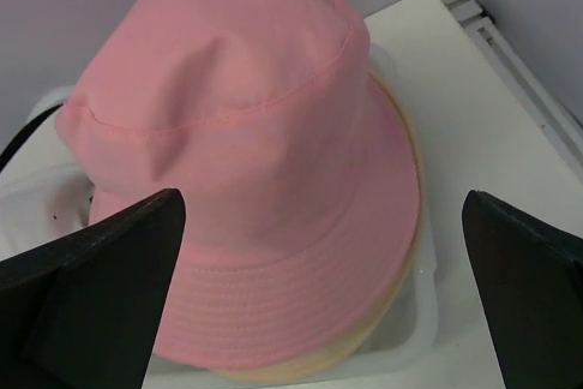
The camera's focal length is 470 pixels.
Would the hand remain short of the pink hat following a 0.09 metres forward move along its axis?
No

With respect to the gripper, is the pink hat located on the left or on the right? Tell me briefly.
My answer: left.

